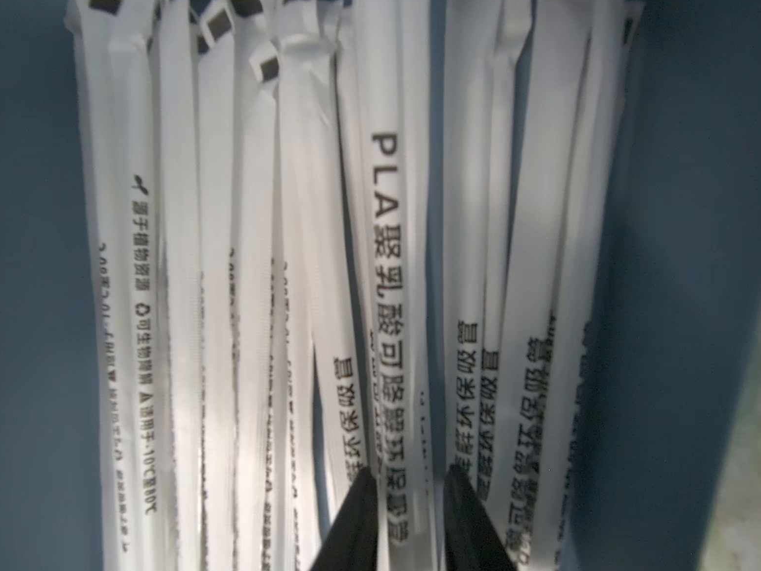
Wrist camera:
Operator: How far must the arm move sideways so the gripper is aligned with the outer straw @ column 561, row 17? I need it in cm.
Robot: 4 cm right.
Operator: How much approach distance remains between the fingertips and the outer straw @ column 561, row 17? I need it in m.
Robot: Approximately 0.04 m.
